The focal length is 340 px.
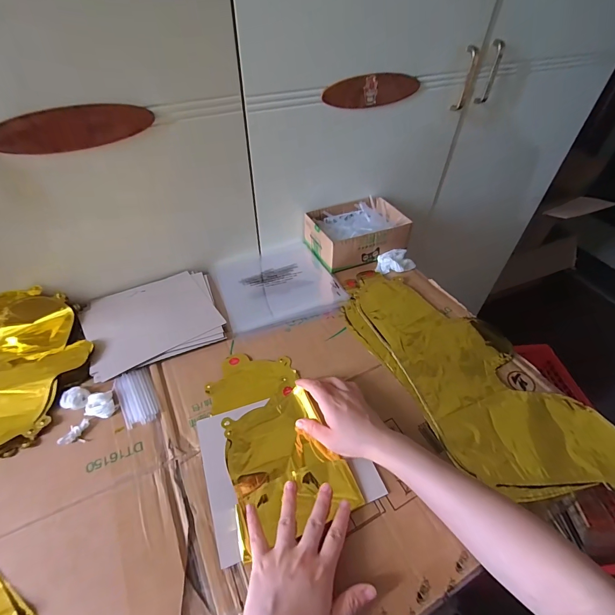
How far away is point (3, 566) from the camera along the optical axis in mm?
337

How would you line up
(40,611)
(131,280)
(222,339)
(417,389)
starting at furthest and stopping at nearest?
1. (131,280)
2. (222,339)
3. (417,389)
4. (40,611)

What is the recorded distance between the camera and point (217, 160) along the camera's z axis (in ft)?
2.196

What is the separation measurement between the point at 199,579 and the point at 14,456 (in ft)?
0.914

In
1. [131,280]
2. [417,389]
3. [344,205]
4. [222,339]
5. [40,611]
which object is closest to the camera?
[40,611]

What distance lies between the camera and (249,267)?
2.435ft

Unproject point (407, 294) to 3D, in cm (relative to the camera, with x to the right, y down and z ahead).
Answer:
(18.4, -2.4, 61.8)

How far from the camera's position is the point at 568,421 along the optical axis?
17.89 inches

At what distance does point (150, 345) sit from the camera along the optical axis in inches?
20.45

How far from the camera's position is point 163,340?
526 millimetres

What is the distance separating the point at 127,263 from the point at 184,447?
385mm

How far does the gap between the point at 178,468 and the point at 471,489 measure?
32.8cm

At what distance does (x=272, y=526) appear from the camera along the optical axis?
36.6 cm

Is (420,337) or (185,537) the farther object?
(420,337)

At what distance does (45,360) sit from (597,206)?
1.555 metres

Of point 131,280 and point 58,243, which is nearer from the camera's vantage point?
point 58,243

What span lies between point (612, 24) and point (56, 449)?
1395 mm

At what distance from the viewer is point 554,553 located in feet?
0.967

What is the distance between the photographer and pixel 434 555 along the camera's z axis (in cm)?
35.8

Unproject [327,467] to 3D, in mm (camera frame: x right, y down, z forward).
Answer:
(24, 194, 407)

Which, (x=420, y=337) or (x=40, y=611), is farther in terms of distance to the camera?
(x=420, y=337)

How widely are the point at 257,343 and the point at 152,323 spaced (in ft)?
0.578

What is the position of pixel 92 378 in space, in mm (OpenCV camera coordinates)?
(-308, 102, 482)
